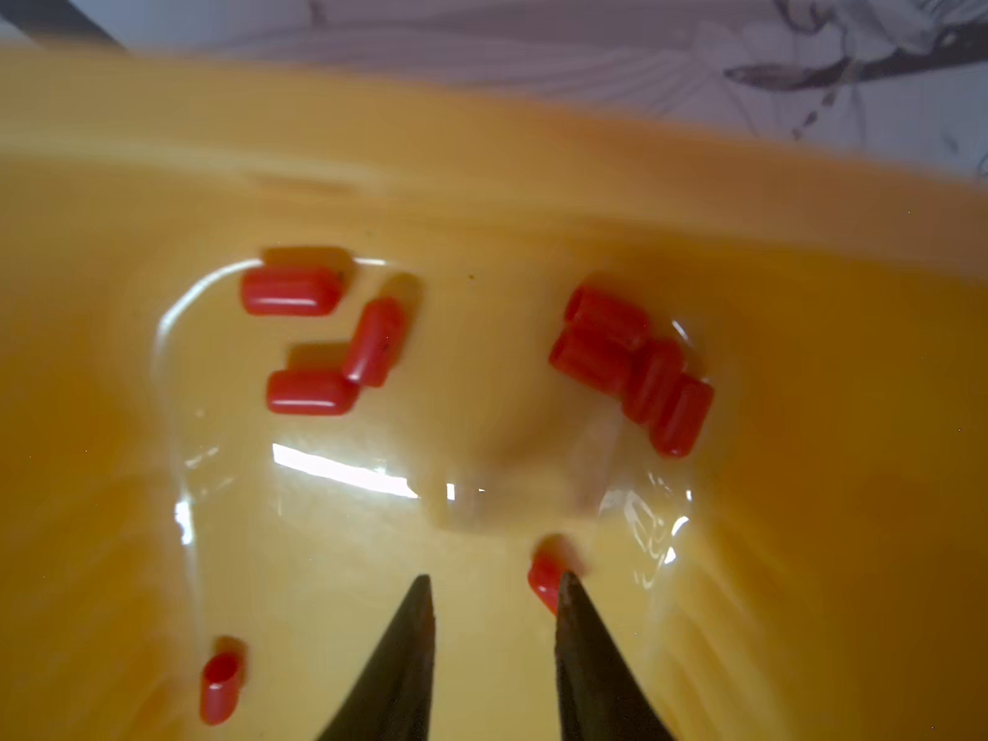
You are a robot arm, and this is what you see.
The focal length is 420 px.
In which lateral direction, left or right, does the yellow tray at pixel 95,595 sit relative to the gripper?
left
